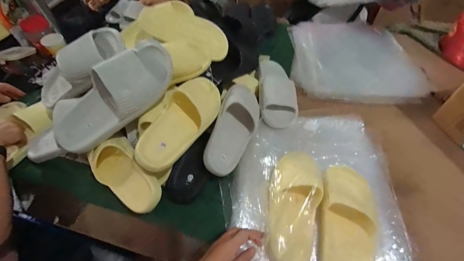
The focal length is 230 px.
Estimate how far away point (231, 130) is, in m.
0.51
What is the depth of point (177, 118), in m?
0.47
